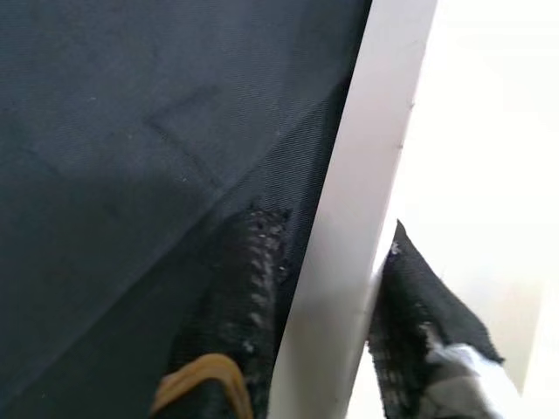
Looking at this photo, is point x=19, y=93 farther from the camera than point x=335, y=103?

Nope

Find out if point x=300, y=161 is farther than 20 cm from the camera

Nope

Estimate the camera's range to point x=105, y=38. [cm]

Roughly 9.6 cm

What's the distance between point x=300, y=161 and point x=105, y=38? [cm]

Roughly 6.5 cm

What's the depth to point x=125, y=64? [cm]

Roughly 9.7 cm

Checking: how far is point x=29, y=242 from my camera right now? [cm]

Roughly 8.9 cm

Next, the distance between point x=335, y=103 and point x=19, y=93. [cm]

Roughly 8.7 cm

